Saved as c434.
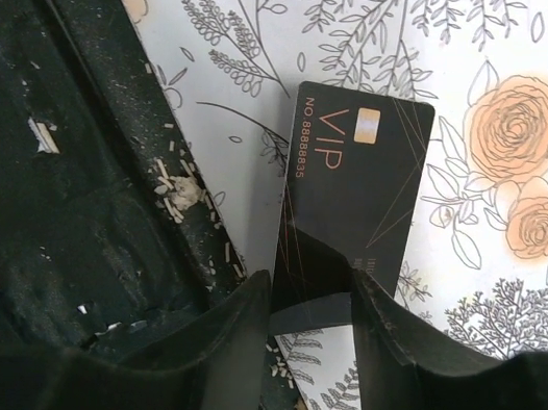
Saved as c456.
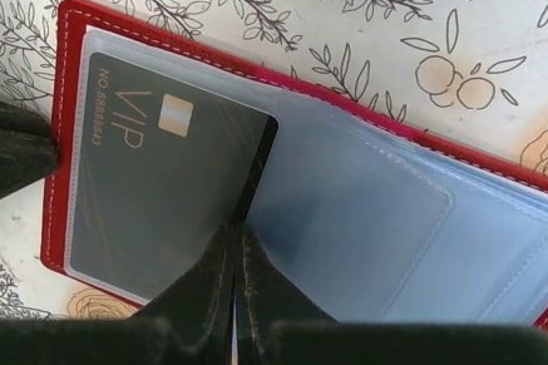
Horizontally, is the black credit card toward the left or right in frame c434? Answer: Right.
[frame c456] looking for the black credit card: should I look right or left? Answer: Left.
